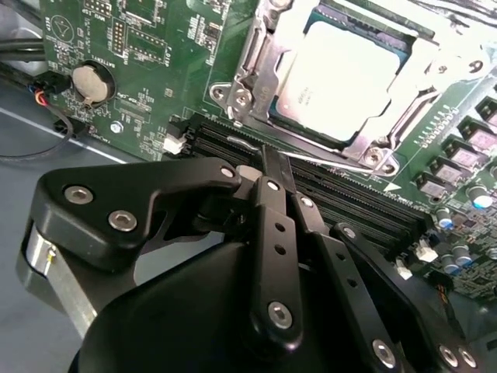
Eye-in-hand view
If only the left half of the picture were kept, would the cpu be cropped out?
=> yes
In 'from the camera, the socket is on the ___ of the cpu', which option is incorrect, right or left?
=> right
